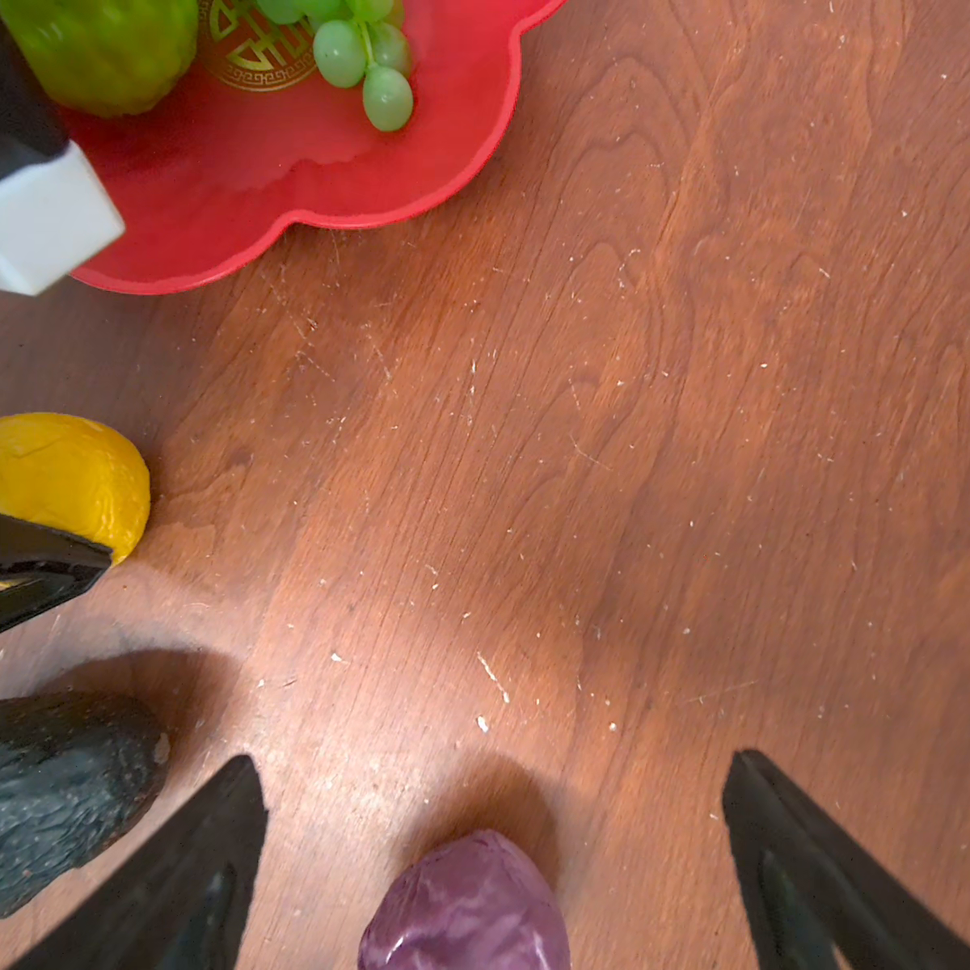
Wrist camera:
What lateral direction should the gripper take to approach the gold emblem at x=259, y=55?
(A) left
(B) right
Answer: A
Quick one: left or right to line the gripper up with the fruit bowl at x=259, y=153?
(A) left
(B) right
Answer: A
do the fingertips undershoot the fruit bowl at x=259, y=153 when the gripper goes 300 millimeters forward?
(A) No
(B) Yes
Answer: A
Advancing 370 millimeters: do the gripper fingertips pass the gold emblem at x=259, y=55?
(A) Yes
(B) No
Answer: A
